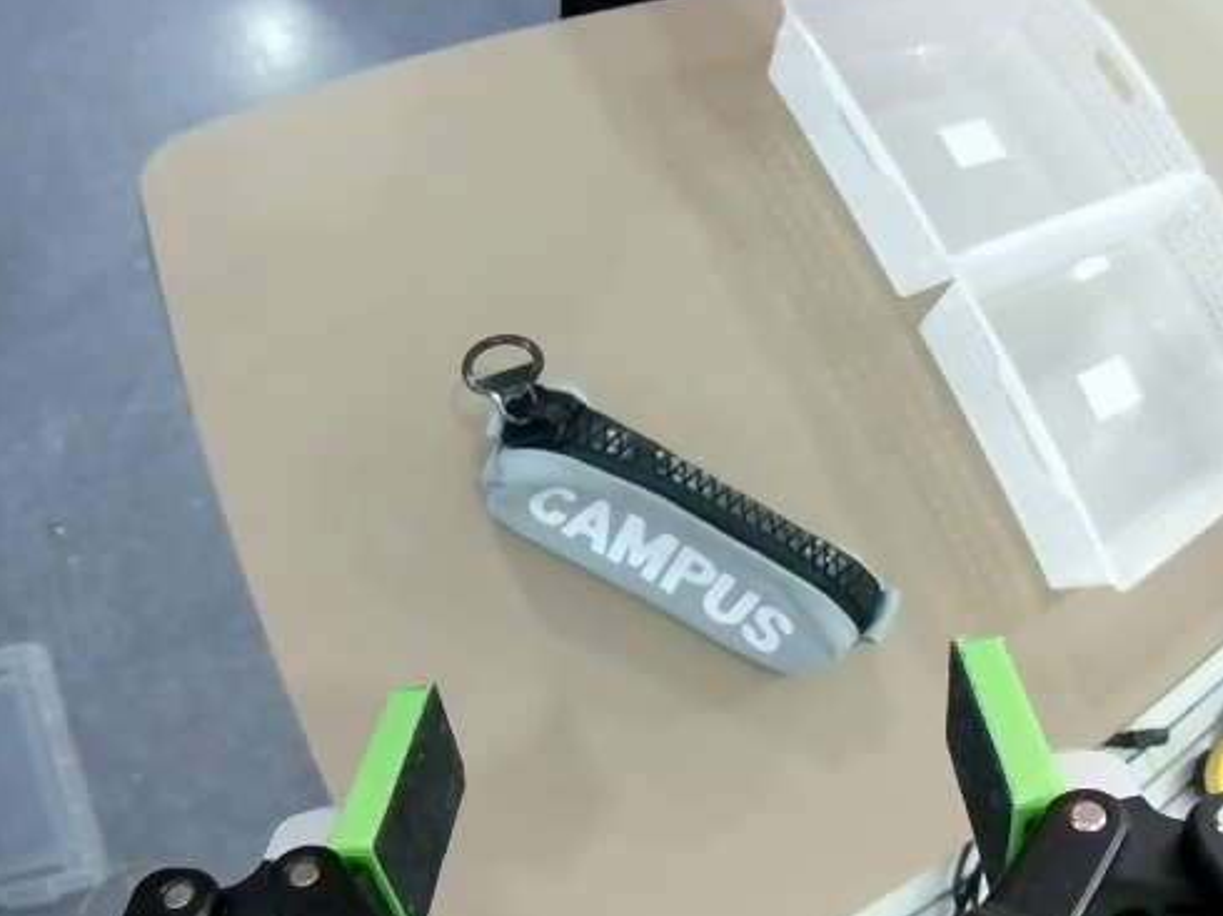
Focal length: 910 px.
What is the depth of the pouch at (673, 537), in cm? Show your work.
True span ≈ 20.4 cm
Edges: (494, 418), (845, 652)
Span in pixels = √((845 - 494)² + (652 - 418)²) = 422 px
Distance = focal length · true span / span in pixels = 910 · 20.4 / 422 = 44.0 cm
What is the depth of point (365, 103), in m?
0.55
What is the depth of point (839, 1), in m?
0.57
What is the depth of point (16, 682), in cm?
116.4
